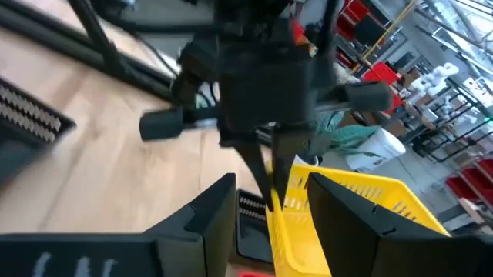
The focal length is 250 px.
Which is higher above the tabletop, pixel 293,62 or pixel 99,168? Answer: pixel 293,62
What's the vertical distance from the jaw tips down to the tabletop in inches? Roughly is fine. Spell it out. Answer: eleven inches
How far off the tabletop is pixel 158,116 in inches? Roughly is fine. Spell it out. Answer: nine inches
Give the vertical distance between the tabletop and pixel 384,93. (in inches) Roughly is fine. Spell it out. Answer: twelve inches
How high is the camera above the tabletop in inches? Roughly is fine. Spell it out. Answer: thirteen inches
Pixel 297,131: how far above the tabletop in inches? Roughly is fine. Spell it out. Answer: ten inches
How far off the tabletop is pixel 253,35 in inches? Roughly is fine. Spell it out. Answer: twelve inches
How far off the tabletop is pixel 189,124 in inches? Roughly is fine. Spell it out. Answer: nine inches
